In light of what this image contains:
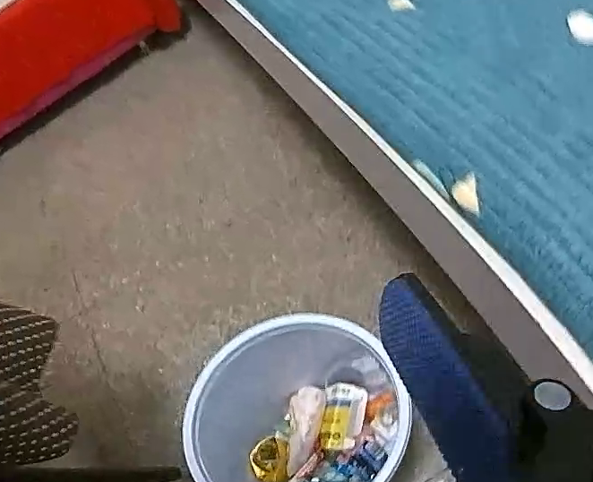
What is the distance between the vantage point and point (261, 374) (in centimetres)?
70.8

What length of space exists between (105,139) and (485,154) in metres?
1.030

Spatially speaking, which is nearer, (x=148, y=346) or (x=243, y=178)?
(x=148, y=346)

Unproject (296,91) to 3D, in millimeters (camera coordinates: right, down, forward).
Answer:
(2, -199, 726)

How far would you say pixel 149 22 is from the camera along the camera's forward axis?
1277mm

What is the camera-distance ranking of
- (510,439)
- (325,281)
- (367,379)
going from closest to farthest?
(510,439) < (367,379) < (325,281)

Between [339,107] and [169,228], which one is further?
[169,228]

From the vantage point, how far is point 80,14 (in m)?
1.158

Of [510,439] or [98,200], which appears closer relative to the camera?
[510,439]

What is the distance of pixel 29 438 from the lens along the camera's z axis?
395 mm

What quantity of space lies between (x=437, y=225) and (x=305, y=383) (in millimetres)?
357

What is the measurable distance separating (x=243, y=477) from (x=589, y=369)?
473 mm

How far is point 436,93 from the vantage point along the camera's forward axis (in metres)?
0.519

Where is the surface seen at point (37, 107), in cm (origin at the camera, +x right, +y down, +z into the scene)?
(-66.0, -33.4, 127.0)

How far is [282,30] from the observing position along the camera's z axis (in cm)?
65.2

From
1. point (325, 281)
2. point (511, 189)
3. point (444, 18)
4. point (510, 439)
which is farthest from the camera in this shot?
point (325, 281)

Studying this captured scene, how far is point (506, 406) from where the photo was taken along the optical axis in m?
0.081

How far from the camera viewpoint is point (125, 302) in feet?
3.367

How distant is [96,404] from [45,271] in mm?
353

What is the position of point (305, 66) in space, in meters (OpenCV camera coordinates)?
(0.015, -0.201, 0.626)

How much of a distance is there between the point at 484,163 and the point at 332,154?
1.997 ft

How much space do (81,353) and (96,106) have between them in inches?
26.79

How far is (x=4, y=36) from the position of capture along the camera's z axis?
1089 mm
